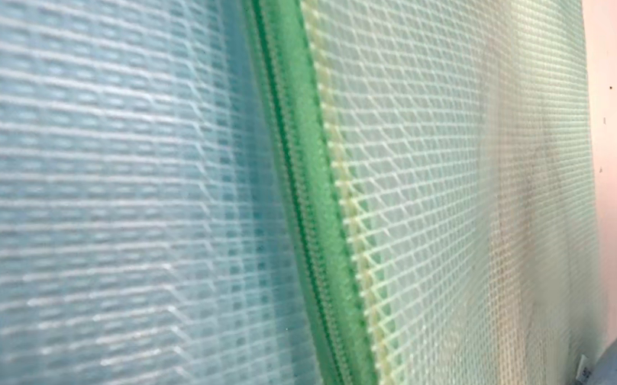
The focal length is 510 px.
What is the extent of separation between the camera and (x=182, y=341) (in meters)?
0.074

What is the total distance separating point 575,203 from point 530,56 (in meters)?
0.076

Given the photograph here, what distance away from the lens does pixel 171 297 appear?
0.074 metres

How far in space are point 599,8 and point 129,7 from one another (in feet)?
0.994

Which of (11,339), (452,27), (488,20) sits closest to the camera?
(11,339)

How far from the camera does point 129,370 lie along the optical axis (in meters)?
0.070

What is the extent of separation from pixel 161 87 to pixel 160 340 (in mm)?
32

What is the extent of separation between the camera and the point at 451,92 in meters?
0.125

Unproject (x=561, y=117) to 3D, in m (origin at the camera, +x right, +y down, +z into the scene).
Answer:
(0.109, -0.030, 0.208)

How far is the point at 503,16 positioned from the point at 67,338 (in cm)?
14.8

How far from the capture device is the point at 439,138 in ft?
0.382

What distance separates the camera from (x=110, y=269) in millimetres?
70

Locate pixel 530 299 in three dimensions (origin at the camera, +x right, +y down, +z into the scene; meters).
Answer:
(0.078, 0.035, 0.167)

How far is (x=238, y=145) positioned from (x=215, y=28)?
0.016 metres

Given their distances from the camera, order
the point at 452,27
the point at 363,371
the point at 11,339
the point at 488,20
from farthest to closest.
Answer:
1. the point at 488,20
2. the point at 452,27
3. the point at 363,371
4. the point at 11,339

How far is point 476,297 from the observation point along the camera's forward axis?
131 millimetres

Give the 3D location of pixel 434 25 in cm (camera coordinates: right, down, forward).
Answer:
(3.0, -3.6, 12.0)

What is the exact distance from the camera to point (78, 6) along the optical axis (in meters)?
0.072

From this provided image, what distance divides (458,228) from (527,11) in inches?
3.85

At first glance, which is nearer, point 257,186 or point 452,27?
point 257,186

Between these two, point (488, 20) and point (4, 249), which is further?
point (488, 20)

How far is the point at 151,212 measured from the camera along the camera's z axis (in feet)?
0.241
